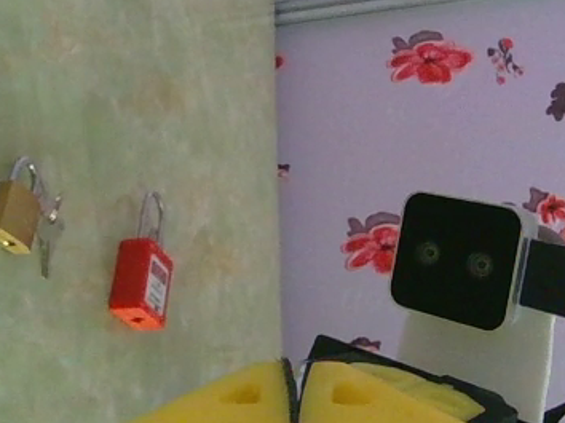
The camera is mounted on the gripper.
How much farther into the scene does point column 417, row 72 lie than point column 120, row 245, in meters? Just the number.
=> 0.498
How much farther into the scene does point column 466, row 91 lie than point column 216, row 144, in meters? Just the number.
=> 0.275
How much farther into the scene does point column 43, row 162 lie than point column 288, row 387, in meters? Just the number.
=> 0.231
